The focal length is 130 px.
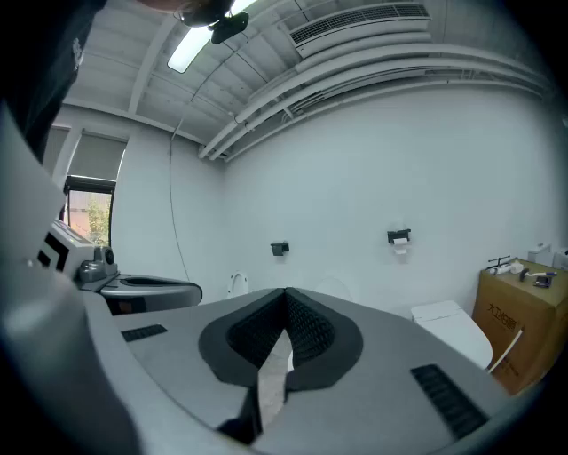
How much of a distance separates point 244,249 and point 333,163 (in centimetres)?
155.5

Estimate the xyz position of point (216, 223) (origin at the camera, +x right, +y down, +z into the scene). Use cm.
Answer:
(-109.3, 0.1, 203.8)

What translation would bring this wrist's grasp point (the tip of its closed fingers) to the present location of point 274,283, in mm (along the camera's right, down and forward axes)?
(-113, 669, 1438)

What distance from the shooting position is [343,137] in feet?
3.758

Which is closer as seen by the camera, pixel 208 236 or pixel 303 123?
pixel 303 123

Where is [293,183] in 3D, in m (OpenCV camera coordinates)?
(0.096, -0.442, 1.449)

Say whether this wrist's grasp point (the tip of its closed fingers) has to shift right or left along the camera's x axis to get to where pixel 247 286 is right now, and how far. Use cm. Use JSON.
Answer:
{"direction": "left", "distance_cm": 39.2}

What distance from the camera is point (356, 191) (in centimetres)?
109.1

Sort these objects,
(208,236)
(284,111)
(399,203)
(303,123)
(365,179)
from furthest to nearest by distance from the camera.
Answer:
(208,236), (284,111), (303,123), (365,179), (399,203)

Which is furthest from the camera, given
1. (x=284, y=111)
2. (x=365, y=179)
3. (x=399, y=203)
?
(x=284, y=111)

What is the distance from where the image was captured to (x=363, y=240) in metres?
1.052

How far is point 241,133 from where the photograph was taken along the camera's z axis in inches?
59.86

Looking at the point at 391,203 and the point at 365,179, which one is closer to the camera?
the point at 391,203

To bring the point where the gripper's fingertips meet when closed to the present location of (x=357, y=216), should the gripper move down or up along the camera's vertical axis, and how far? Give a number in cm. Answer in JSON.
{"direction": "up", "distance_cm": 11.5}

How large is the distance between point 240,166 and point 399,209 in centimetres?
211.0

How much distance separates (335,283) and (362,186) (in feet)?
2.768

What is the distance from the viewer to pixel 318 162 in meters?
1.293

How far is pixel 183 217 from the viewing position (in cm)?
162.8

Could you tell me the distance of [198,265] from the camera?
1.690m

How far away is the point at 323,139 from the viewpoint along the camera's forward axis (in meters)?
1.260

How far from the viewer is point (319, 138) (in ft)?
4.206

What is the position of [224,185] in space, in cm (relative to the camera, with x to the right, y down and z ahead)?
(-107.8, -68.0, 223.0)

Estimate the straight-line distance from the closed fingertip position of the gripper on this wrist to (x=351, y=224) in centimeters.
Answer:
116.9

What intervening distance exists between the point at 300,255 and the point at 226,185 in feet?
5.687

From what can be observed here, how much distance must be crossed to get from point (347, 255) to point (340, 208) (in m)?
0.430

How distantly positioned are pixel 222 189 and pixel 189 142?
3.276 feet

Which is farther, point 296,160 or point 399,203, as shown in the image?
point 296,160
